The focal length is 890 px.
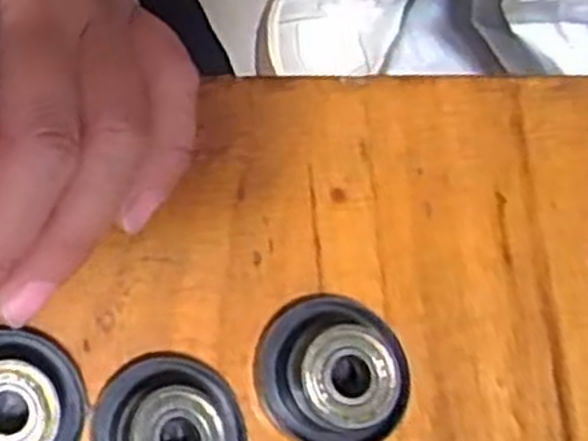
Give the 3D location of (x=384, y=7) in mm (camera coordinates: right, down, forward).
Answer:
(66, -171, 753)

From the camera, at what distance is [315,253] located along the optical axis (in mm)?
215

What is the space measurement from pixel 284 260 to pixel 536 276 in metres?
0.060

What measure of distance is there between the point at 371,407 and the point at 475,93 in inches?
3.36

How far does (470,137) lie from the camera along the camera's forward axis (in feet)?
0.766

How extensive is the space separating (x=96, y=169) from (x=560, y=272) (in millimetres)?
116

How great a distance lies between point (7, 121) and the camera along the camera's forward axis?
6.35 inches

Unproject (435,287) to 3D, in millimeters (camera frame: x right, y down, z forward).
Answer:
(30, 15, 222)

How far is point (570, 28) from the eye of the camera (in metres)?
0.626

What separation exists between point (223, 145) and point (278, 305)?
3.9 centimetres

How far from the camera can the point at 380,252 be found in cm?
22.1

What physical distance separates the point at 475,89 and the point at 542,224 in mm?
36

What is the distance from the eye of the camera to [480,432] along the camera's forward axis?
22.0 centimetres

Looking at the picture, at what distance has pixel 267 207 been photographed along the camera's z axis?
0.701 ft

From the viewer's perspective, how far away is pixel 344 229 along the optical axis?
0.719 ft

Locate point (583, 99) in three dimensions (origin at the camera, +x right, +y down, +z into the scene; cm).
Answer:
(6.7, -3.0, 24.6)

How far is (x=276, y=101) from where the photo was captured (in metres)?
0.219
